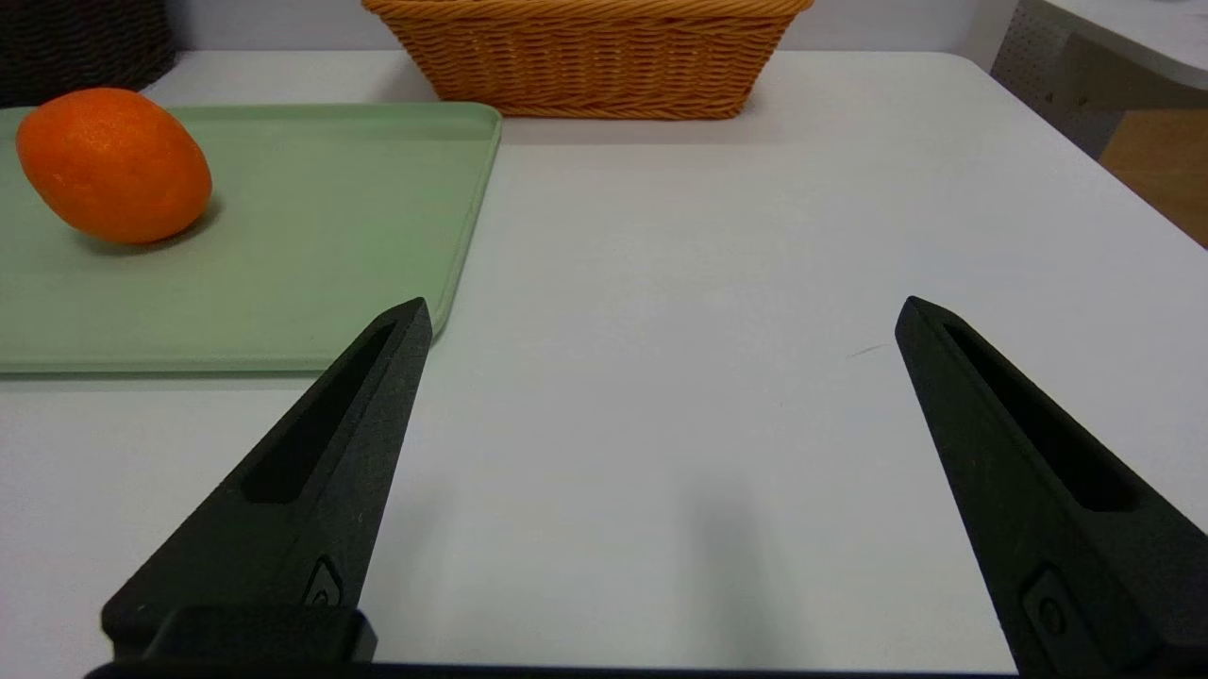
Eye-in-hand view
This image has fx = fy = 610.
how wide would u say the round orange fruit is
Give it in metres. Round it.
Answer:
Around 0.07 m across.
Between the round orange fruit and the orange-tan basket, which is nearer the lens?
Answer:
The round orange fruit is nearer.
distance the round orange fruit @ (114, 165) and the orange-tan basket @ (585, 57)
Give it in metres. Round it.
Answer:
Around 0.27 m, point to point.
